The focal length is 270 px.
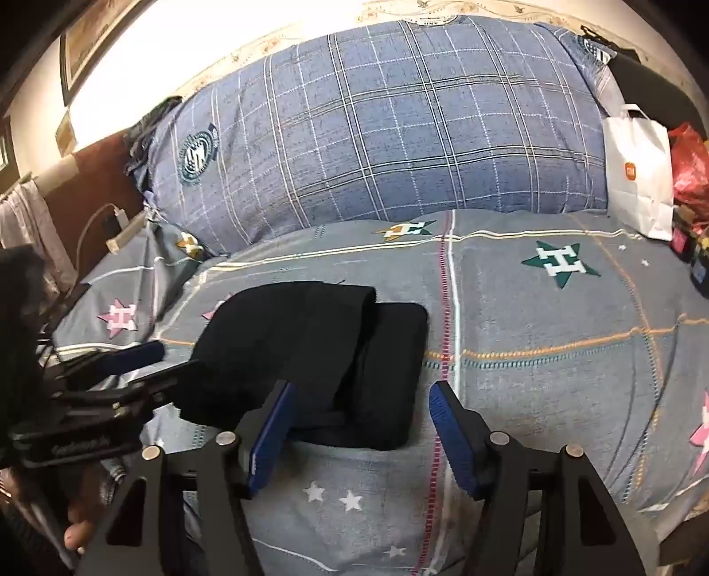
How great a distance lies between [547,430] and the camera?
0.149 meters

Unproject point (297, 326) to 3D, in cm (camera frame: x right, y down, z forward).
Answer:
(-4.8, 1.1, 21.1)

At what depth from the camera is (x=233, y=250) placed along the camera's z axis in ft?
1.986

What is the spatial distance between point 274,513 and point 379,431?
11.7cm

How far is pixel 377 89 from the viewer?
1.259 ft

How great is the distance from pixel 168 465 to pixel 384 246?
1.224 ft

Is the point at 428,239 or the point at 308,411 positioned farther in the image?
the point at 428,239

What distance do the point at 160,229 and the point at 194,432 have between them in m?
0.585

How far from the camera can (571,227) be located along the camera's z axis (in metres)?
0.318

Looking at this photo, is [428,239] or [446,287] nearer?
[446,287]

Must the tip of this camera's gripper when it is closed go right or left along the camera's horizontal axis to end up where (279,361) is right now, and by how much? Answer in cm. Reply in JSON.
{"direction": "left", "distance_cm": 6.2}

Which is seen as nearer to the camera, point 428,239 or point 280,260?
point 428,239

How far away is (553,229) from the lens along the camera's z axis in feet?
1.057

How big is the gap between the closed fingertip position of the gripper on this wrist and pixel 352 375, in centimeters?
6.1

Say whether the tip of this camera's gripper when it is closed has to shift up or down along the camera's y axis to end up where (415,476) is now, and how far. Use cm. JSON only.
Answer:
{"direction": "down", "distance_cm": 8.2}

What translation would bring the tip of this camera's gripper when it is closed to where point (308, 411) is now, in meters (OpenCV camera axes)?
(-0.034, 0.028, 0.037)

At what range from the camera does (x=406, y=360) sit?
0.198 meters

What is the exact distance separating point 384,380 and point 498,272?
0.191m

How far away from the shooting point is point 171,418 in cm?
24.7

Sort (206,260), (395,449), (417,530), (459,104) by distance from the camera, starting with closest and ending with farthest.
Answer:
(417,530) < (395,449) < (459,104) < (206,260)

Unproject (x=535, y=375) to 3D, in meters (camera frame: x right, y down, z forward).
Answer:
(0.143, 0.051, 0.182)

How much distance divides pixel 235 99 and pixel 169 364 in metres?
0.571

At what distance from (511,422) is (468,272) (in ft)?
0.584

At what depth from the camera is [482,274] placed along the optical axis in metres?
0.282

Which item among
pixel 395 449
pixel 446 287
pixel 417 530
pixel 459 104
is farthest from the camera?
pixel 459 104

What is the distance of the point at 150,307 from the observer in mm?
432

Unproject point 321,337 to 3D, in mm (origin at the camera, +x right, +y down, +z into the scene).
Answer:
(-28, 19, 200)
